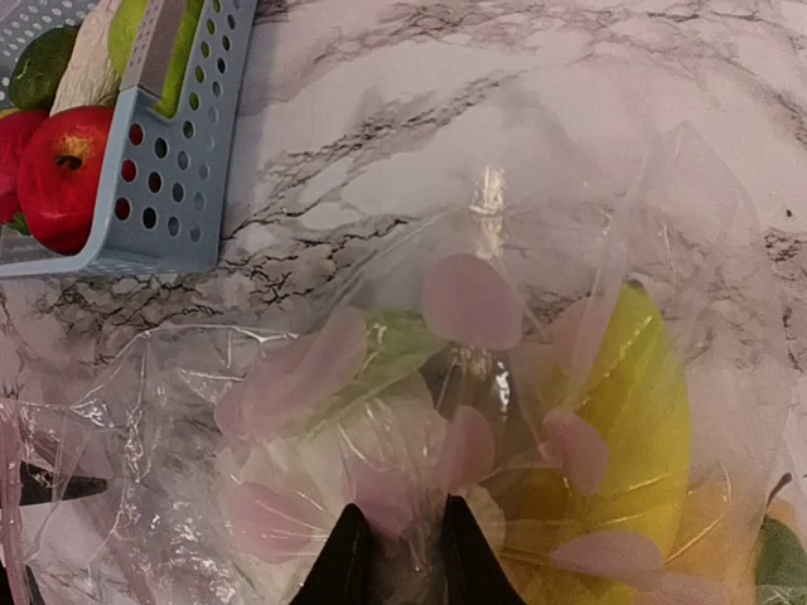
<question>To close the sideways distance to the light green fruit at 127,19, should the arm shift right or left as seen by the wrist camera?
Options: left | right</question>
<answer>left</answer>
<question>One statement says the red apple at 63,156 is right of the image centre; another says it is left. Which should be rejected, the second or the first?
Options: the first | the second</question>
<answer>the first</answer>
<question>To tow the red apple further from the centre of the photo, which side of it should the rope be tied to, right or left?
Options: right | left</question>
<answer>left</answer>
